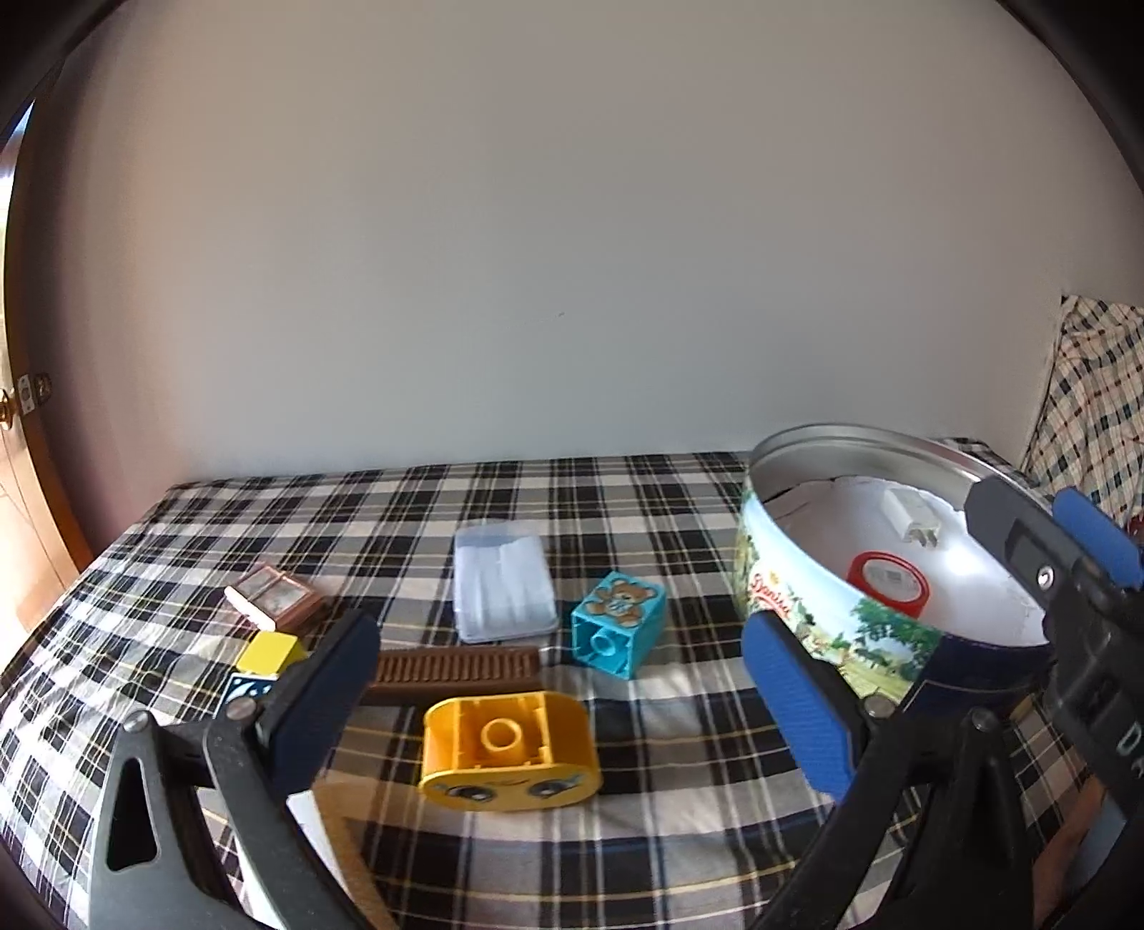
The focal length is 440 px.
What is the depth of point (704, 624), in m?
0.217
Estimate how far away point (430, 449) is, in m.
0.414
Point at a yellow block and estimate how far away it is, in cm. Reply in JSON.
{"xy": [510, 752], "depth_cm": 12.2}
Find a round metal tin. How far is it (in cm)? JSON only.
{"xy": [823, 609], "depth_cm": 15.2}
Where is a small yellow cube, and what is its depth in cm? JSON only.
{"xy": [270, 655], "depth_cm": 16.9}
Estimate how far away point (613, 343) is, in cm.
37.2
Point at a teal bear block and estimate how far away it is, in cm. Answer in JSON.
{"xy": [619, 630], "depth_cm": 18.0}
